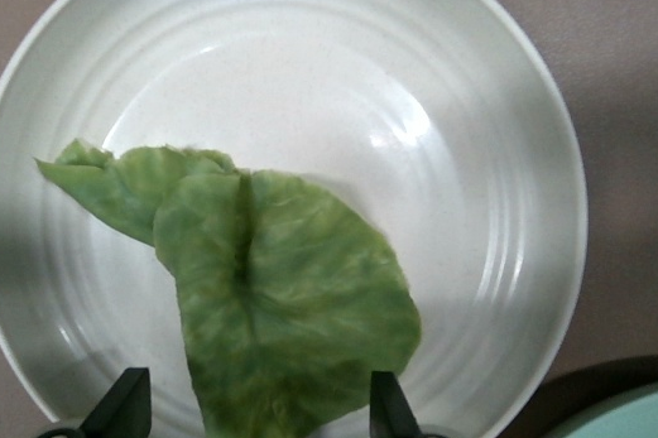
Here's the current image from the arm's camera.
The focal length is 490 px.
Horizontally, the beige plate at (x=299, y=49) is offset from the gripper to the right.
To line the gripper up with the lettuce at (x=274, y=314), it should move 0.5 centimeters right and 3.0 centimeters up.
Along the tool axis, the beige plate at (x=299, y=49) sits beyond the tool tip by 1.5 centimeters.
For the arm to point straight at the beige plate at (x=299, y=49), its up/down shift in the gripper's own frame is 12.0 centimeters up.
